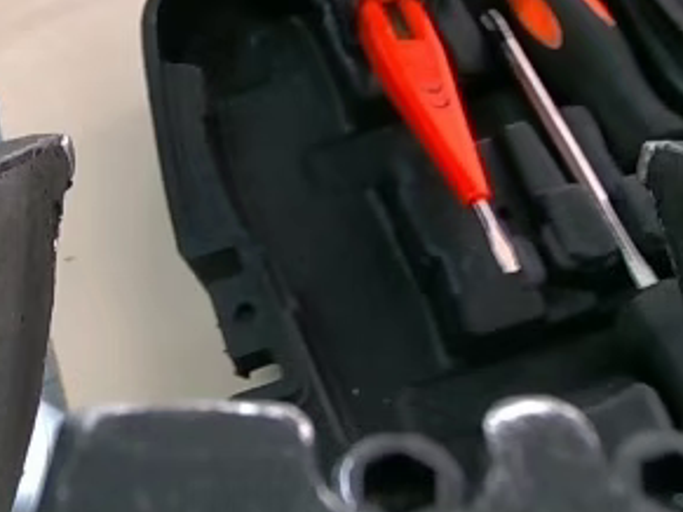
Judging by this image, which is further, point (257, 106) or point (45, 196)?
point (257, 106)

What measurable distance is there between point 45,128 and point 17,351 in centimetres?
20.7

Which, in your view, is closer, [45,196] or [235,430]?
[235,430]

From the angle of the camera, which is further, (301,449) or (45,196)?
(45,196)

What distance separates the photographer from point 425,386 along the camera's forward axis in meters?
0.22

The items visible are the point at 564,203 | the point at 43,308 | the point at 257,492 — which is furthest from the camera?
the point at 564,203

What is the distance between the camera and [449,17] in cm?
26.6

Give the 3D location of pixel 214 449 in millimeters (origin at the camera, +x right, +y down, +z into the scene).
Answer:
(-7, 10, 51)

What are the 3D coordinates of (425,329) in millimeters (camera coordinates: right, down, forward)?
(20, 16, 224)

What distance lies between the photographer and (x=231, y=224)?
219 mm

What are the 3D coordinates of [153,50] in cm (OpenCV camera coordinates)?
(-5.0, -5.6, 24.6)

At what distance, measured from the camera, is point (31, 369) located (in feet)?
0.28

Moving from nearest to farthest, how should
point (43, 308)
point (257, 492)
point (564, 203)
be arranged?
1. point (257, 492)
2. point (43, 308)
3. point (564, 203)

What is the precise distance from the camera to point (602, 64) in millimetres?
241

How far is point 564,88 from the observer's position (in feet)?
0.81

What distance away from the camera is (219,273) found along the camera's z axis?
0.707ft

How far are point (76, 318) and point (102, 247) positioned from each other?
0.84 inches

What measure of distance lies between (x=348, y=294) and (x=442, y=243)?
2.8cm

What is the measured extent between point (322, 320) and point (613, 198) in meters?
0.07

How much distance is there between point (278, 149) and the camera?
254 mm

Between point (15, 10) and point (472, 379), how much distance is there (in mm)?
199

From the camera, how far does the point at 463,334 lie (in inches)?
8.36
